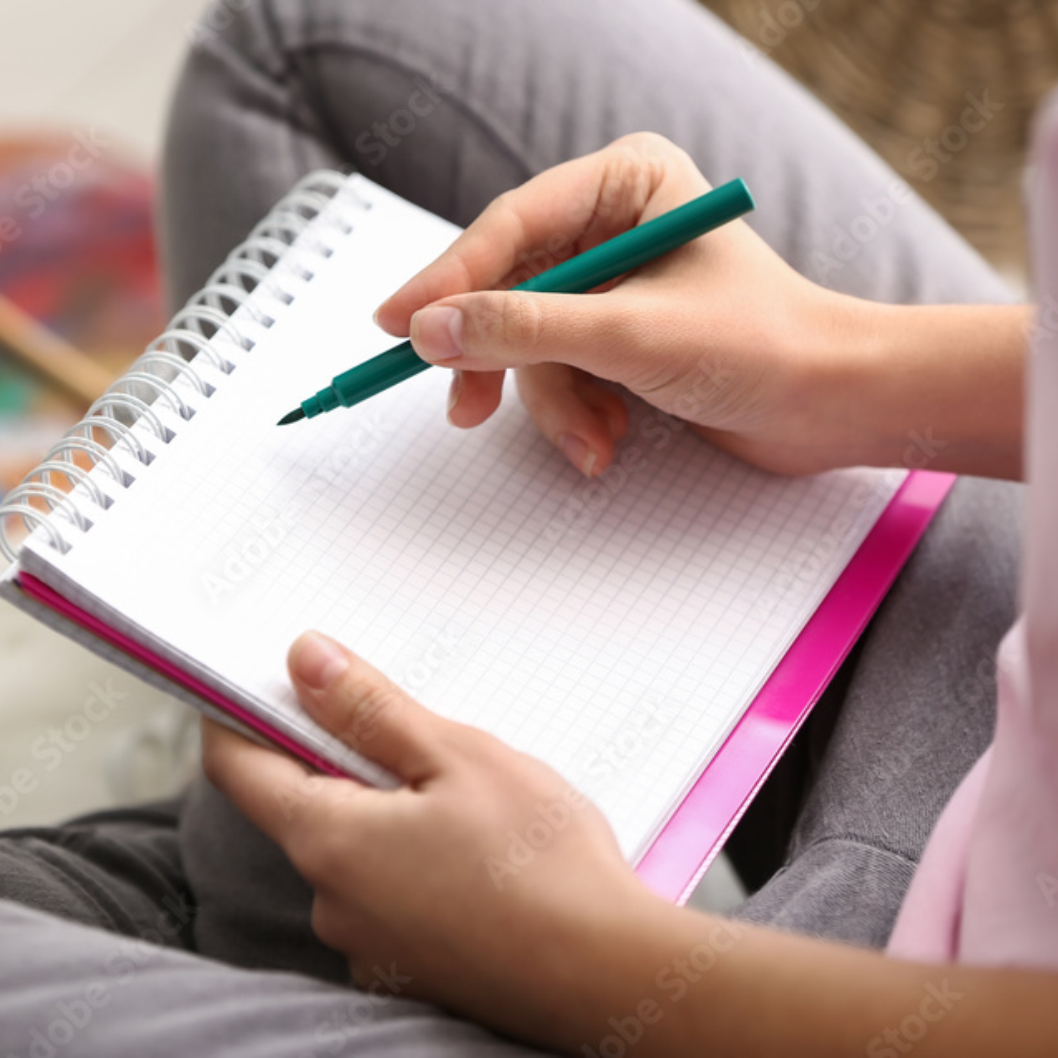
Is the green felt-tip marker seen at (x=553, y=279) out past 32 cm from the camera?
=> Yes
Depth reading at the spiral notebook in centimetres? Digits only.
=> 45.7
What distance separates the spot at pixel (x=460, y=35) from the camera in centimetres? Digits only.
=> 53.1
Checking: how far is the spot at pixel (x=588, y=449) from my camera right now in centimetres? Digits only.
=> 46.9
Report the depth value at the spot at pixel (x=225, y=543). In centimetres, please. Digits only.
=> 44.2
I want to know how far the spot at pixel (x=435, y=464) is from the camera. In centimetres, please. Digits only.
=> 47.3
